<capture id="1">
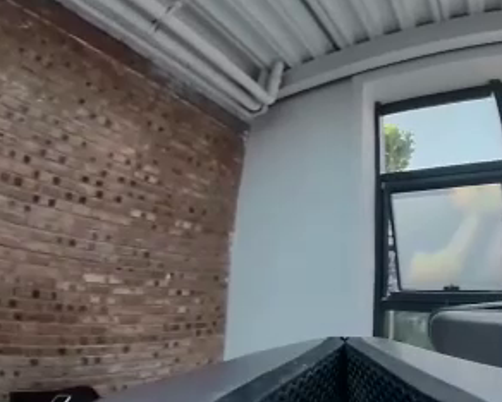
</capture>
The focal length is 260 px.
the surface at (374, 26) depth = 4.8 ft
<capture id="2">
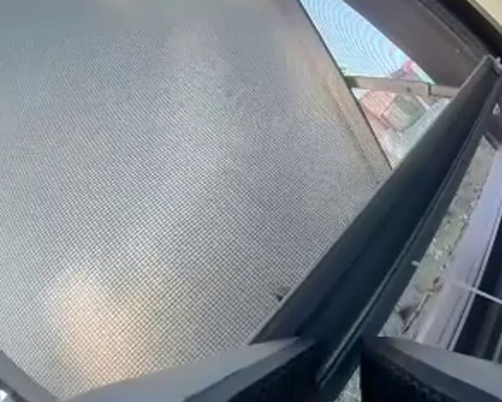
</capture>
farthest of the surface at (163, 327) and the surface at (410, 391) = the surface at (163, 327)
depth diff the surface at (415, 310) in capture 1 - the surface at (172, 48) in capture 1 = -0.9 ft
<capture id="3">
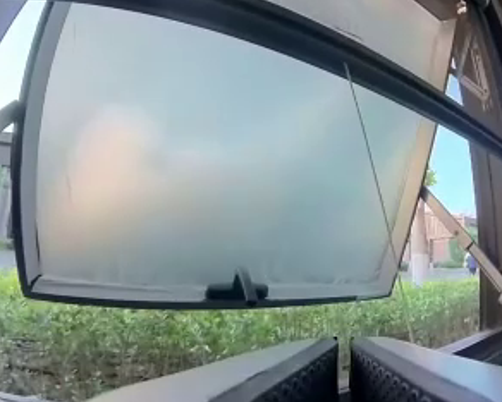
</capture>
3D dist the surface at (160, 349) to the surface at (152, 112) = 3.0 ft
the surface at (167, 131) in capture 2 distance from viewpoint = 1.4 ft
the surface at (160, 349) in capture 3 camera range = 3.2 ft
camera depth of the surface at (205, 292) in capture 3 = 1.6 ft
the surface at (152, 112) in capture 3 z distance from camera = 1.4 ft
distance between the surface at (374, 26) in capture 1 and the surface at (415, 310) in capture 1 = 6.3 ft
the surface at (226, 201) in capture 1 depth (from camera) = 7.1 ft
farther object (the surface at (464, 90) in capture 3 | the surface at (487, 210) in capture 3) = the surface at (464, 90) in capture 3
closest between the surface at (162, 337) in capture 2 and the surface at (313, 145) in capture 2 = the surface at (162, 337) in capture 2
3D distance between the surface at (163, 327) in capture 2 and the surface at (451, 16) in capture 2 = 2.2 ft
